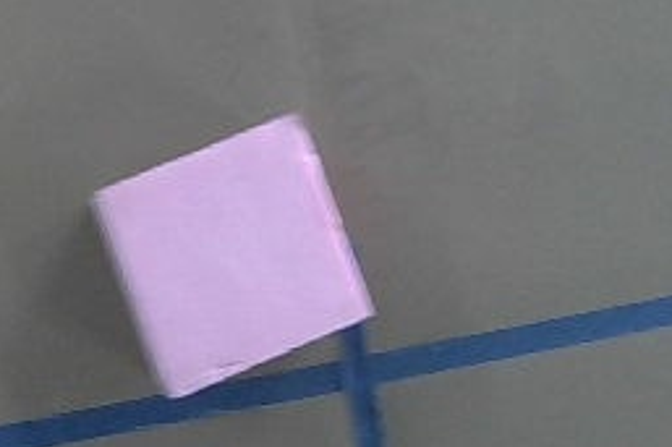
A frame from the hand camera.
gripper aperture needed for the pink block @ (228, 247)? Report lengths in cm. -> 6.3 centimeters
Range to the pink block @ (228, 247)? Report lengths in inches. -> 13.2 inches
